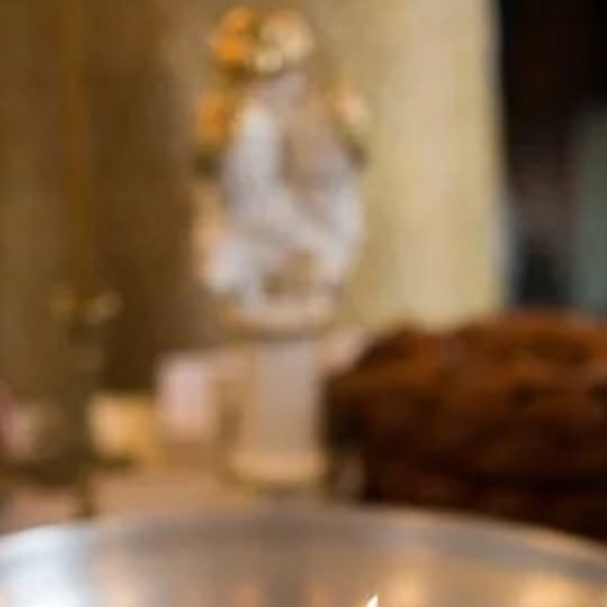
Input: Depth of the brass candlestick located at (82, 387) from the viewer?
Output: 217.2 centimetres
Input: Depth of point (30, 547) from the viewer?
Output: 172.1 centimetres
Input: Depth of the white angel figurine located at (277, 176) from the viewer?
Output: 223.4 centimetres
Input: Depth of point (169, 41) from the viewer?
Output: 262.7 centimetres
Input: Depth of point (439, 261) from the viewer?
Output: 287.3 centimetres
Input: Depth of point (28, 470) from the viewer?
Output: 235.9 centimetres
